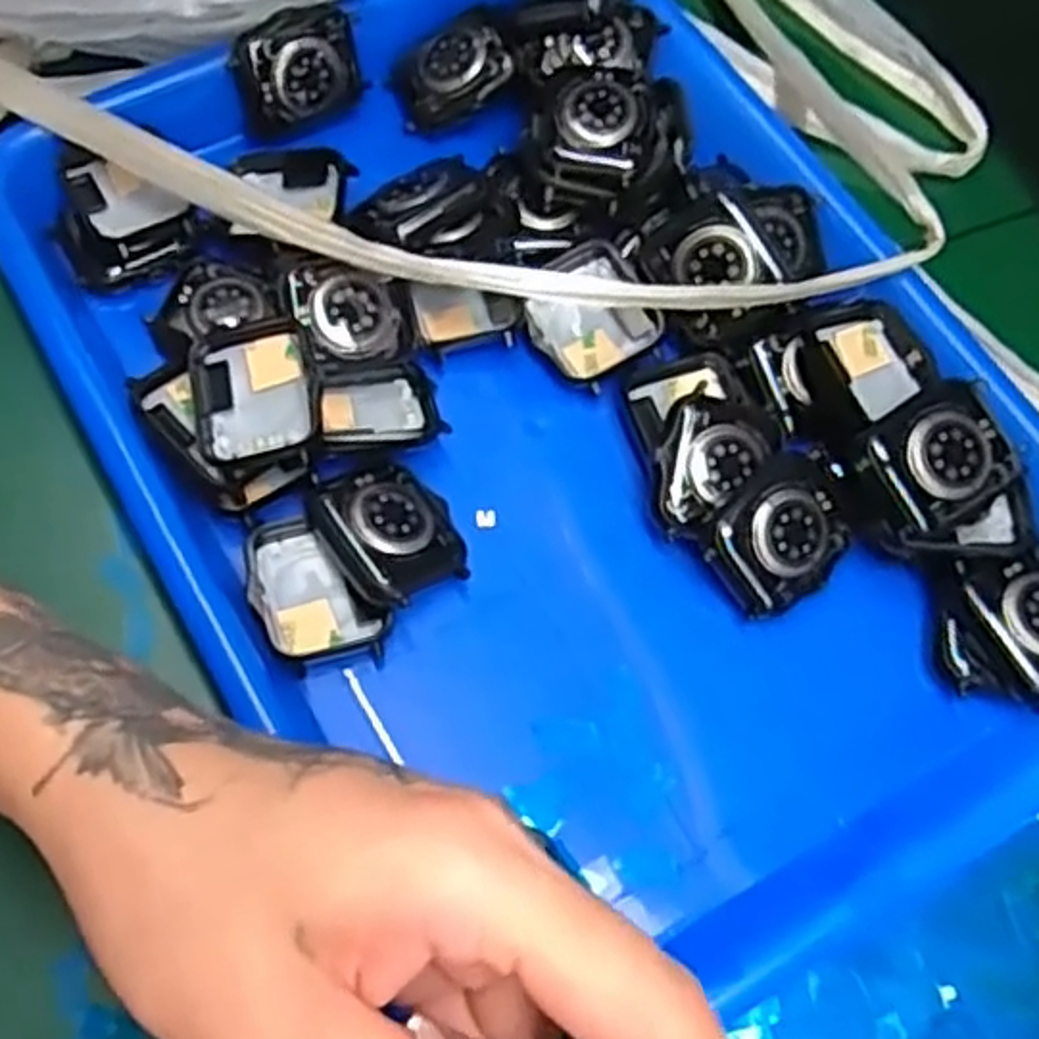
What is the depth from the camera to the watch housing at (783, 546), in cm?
32.2
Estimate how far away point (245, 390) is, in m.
0.320
